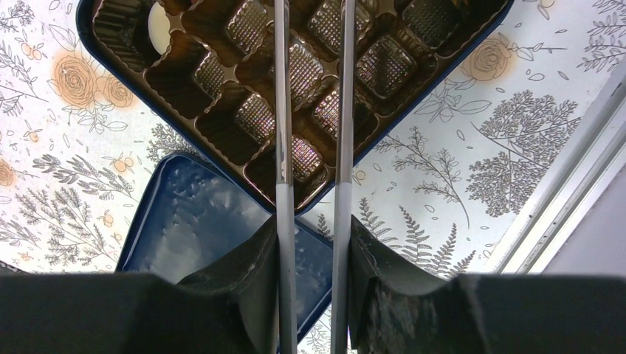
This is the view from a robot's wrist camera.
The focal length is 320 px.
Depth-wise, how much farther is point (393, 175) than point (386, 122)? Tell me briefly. Around 6.2 cm, I think.
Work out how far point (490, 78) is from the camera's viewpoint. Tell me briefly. About 20.9 cm.
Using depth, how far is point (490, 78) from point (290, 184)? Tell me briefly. roughly 17.2 cm
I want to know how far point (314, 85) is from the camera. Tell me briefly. Roughly 22.6 cm from the viewpoint.
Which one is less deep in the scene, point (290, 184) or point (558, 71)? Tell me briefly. Point (290, 184), it seems.
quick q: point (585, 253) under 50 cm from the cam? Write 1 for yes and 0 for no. 1
